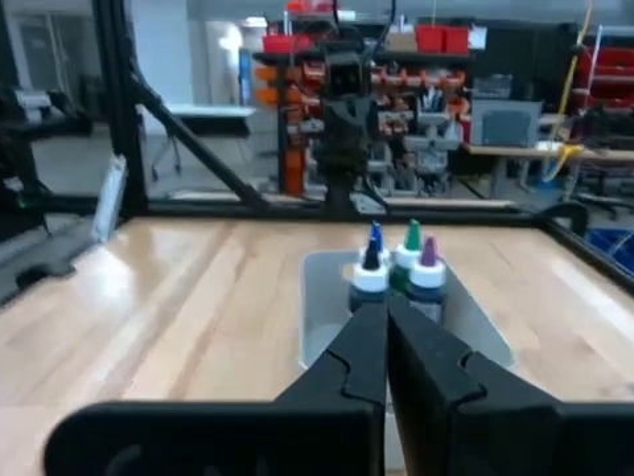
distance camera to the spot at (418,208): 28.1 in
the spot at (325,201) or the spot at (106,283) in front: the spot at (106,283)
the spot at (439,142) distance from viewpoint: 88.4 in
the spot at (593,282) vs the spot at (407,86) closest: the spot at (593,282)
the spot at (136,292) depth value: 18.0 in
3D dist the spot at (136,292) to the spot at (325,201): 13.4 in
